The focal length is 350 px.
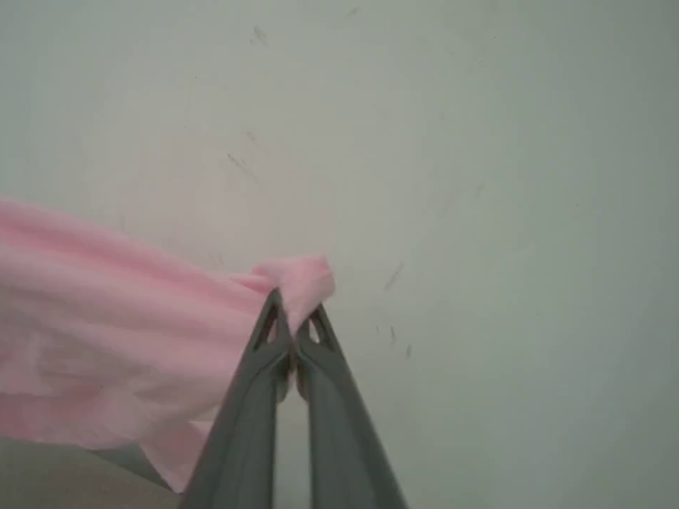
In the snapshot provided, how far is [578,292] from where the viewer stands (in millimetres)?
276

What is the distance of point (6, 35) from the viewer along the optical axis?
0.892 ft

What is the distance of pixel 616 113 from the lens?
0.23 metres

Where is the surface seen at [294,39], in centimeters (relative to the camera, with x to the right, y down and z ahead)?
(-3.2, -15.3, 24.4)

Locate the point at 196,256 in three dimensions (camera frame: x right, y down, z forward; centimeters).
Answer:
(-13.5, 0.2, 31.8)

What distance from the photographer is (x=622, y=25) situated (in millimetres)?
217

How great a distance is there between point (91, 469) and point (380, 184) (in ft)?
1.40

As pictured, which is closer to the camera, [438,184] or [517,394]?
[438,184]

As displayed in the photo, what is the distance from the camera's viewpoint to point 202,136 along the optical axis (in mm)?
276

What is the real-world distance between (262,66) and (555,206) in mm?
231

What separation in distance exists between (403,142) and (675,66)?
16.4 cm

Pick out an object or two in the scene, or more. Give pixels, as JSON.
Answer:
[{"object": "garment", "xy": [21, 310]}]

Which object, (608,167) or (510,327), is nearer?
(608,167)

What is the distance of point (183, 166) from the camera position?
11.33 inches

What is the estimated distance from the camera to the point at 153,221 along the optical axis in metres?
0.31

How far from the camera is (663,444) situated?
31.2 cm

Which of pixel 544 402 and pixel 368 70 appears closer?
pixel 368 70

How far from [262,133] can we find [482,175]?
0.541 ft
